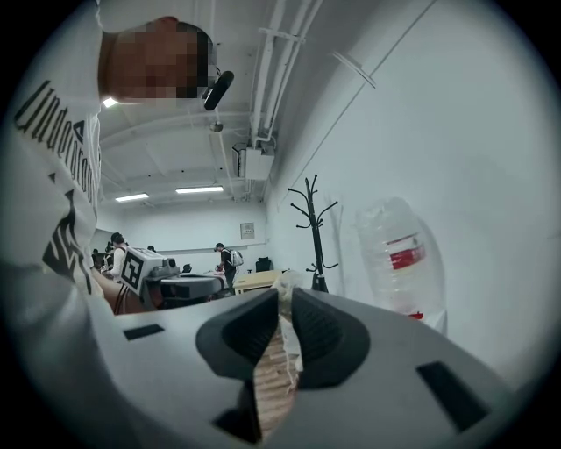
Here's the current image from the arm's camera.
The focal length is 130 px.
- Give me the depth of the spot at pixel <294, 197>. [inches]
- about 82 in
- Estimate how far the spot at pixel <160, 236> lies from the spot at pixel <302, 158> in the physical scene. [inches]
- about 199 in
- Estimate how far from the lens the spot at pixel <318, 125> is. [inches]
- about 46 in
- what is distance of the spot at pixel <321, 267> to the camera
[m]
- about 0.94 m
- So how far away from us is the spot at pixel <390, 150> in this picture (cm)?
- about 54 cm
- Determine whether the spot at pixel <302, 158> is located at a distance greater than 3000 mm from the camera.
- nope
